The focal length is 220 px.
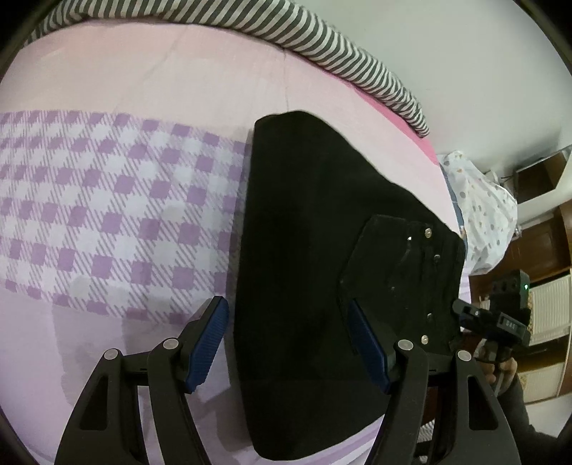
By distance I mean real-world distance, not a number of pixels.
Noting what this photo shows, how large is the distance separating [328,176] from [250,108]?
0.359 feet

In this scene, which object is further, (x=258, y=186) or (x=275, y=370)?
(x=258, y=186)

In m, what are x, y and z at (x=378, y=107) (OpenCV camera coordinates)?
(0.201, -0.293, 0.386)

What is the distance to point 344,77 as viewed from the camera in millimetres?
324

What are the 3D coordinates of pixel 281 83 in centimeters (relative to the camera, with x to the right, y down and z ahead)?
(-0.5, -19.5, 22.1)

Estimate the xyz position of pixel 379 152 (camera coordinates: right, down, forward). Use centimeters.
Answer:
(14.6, -14.1, 30.3)

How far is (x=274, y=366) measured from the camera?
11.2 cm

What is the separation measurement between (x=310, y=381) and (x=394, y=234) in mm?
128

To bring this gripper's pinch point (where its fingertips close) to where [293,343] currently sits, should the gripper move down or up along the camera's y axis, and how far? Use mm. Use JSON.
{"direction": "down", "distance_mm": 23}

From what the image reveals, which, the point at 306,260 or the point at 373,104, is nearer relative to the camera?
the point at 306,260

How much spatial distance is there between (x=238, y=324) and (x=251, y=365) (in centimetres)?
2.5

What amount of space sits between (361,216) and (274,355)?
0.11m

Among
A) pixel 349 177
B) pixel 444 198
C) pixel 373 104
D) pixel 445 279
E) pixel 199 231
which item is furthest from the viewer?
pixel 444 198

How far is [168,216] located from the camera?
0.12m

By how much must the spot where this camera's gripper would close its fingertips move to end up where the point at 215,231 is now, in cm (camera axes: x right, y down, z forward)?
(-4.4, -4.2, 0.5)

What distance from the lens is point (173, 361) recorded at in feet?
0.21

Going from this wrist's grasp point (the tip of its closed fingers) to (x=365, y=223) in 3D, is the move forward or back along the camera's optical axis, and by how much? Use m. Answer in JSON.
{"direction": "forward", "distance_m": 0.024}

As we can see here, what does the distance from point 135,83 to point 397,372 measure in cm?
25.8

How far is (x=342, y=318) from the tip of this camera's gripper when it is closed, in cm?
4.0

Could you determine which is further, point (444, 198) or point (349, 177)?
point (444, 198)

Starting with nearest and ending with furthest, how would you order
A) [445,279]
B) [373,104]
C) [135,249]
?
[135,249]
[445,279]
[373,104]

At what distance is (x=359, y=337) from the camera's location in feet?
0.30

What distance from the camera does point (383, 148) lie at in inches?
12.47

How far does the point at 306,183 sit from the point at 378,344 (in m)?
0.10

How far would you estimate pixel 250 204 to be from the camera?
0.442 ft

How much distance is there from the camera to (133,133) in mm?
117

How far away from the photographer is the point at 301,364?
0.12 metres
